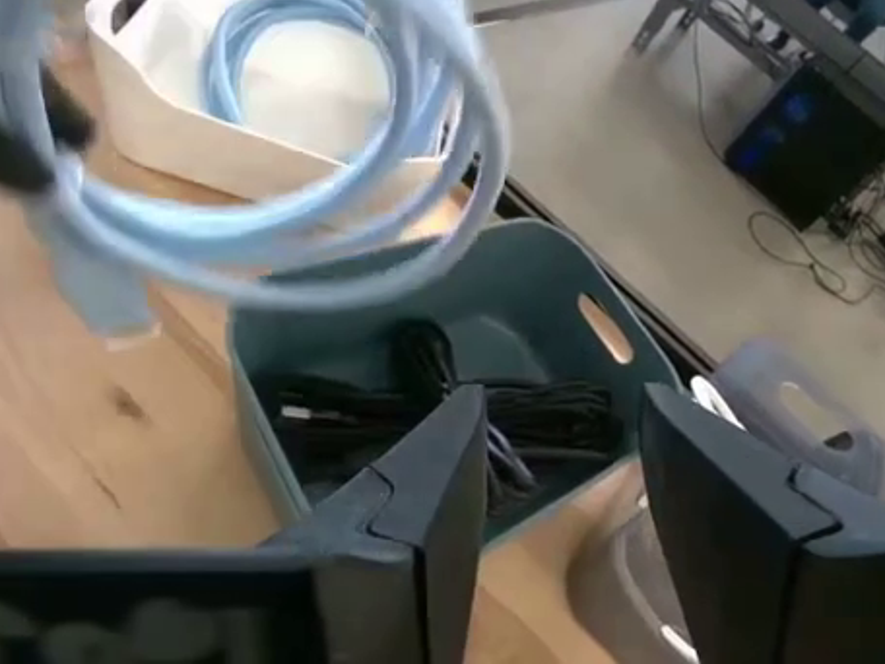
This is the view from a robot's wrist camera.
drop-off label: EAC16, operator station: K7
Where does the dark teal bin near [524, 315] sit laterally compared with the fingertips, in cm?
Centering the tool tip on the dark teal bin near [524, 315] calls for a sideways translation of 0.7 centimetres left.
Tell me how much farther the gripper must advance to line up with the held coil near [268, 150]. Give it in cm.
The approach-axis offset between the TCP and the held coil near [268, 150] is 25.7 centimetres.
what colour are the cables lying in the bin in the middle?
Mostly black
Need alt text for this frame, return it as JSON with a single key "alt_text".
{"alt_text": "Gripper camera view of a wooden table with bins of cables and a light blue coiled cable held up at the upper left"}
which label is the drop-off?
EAC16
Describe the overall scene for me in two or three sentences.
A wrist or gripper camera looks down at a wooden tabletop with several open bins, some of them holding cables. A coiled cable is held up in the upper left, partly blurred, and the dark gripper jaws show at the bottom. Beyond the table edge there's a pale floor with a dark box-shaped unit and loose cords.
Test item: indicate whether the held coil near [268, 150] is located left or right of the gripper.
Measured against the claw, the held coil near [268, 150] lies left.
